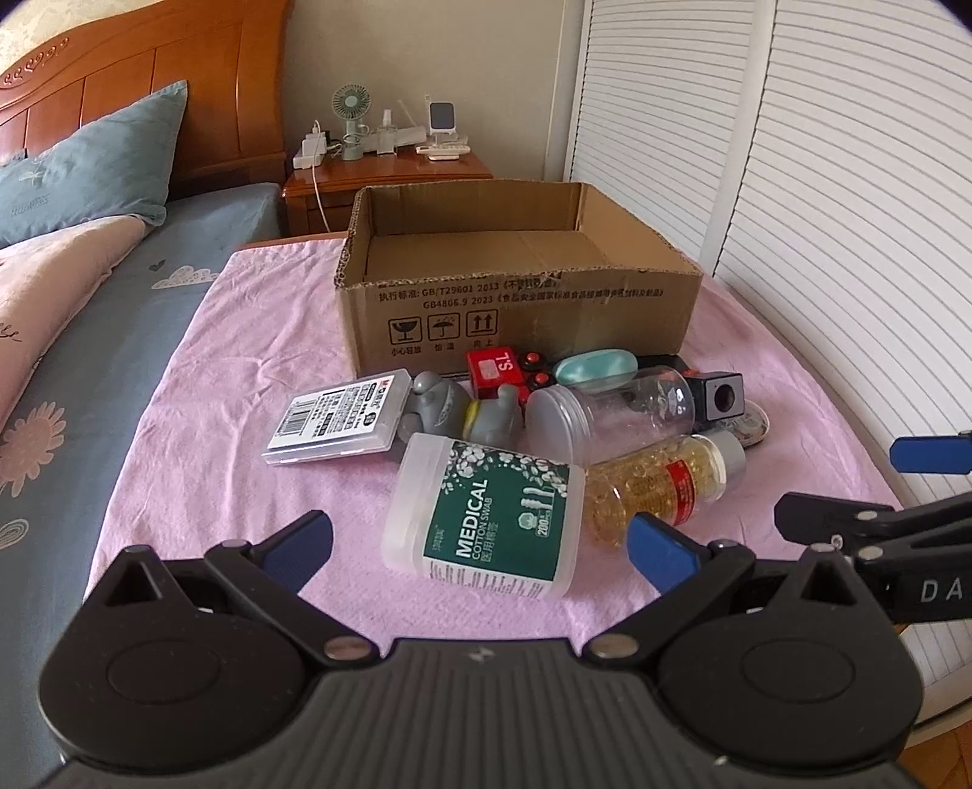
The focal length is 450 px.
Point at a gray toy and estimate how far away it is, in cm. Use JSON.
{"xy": [440, 406], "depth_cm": 23.4}
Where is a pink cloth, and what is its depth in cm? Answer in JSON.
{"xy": [265, 338], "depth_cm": 33.8}
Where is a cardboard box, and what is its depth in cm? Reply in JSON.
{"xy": [588, 289], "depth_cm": 27.8}
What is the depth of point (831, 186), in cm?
40.8
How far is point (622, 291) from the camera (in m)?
0.284
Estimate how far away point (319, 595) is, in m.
0.194
